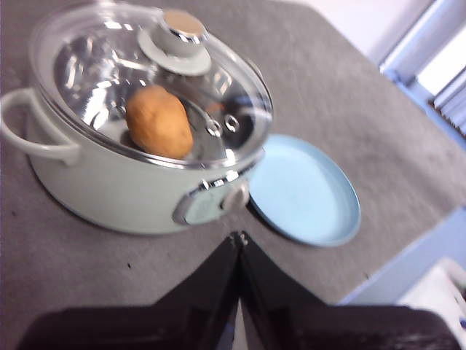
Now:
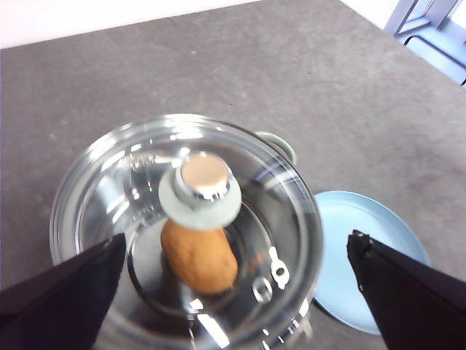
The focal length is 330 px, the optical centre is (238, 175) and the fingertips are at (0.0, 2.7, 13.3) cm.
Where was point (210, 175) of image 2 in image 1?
[188, 27]
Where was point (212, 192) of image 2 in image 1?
[187, 36]
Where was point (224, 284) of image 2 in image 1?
[178, 149]
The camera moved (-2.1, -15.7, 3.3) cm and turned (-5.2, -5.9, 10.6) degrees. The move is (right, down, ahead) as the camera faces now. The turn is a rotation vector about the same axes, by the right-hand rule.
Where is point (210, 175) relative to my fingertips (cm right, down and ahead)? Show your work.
Same point in image 1: (188, 27)
Lens distortion: small
Corrected for the turn = (188, 27) rotated by (5.2, 5.9, -10.6) degrees = (191, 1)
Disparity in y = 1 − 175 = -174 px
Pixels from centre = 1 − 175 = -174 px
Depth = (focal length × move down − pixels from centre × move ahead) ÷ disparity = (330 × (-15.7) − (-174) × 3.3) ÷ (-174) = (-5181 − (-574.2)) ÷ (-174) = -4606.8 ÷ (-174) = 26.5 cm
Right of the camera = (x − centre x) × depth ÷ focal length = (210 − 238) × 26.5 ÷ 330 = -2.2 cm
Down from the camera = (y − centre y) × depth ÷ focal length = (175 − 175) × 26.5 ÷ 330 = 0.0 cm
From the fingertips = (right, down, depth) − fingertips = (-2.2, 0.0, 26.5) − (0.0, 2.7, 13.3) = (-2.2, -2.7, 13.2) cm
Would closing now pinch that exact spot? no
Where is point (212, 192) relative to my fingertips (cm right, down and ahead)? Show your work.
Same point in image 1: (187, 36)
Lens distortion: small
Corrected for the turn = (187, 36) rotated by (5.2, 5.9, -10.6) degrees = (192, 11)
Disparity in y = 11 − 192 = -181 px
Pixels from centre = 11 − 175 = -164 px
Depth = (focal length × move down − pixels from centre × move ahead) ÷ disparity = (330 × (-15.7) − (-164) × 3.3) ÷ (-181) = (-5181 − (-541.2)) ÷ (-181) = -4639.8 ÷ (-181) = 25.6 cm
Right of the camera = (x − centre x) × depth ÷ focal length = (212 − 238) × 25.6 ÷ 330 = -2.0 cm
Down from the camera = (y − centre y) × depth ÷ focal length = (192 − 175) × 25.6 ÷ 330 = 1.3 cm
From the fingertips = (right, down, depth) − fingertips = (-2.0, 1.3, 25.6) − (0.0, 2.7, 13.3) = (-2.0, -1.4, 12.3) cm
Would closing now pinch that exact spot? no
